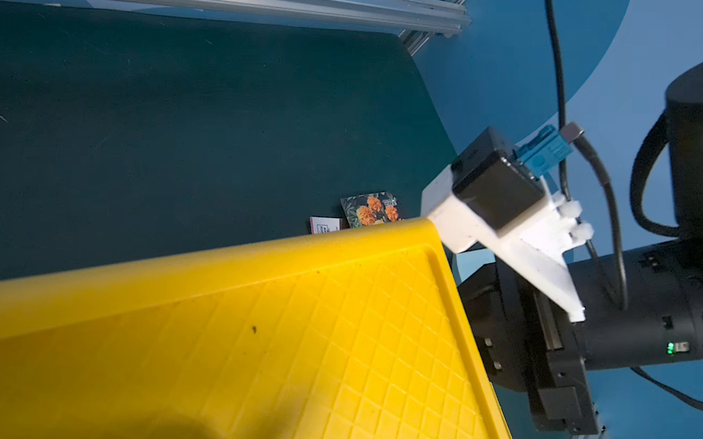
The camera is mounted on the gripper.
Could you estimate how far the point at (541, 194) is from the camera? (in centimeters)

15.5cm

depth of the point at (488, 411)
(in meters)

0.149m

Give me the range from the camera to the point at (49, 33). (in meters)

0.292m

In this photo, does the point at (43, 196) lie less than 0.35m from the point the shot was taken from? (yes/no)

yes

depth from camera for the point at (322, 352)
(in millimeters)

119mm

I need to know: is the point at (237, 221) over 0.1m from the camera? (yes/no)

yes

